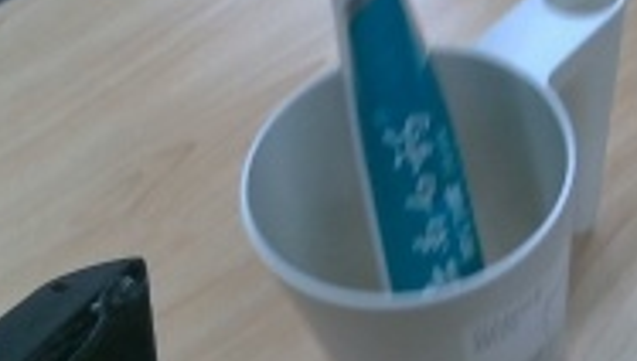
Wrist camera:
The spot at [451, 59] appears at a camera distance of eighteen centimetres.
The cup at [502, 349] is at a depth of sixteen centimetres.
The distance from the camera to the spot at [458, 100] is nineteen centimetres.
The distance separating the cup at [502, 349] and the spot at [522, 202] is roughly four centimetres.
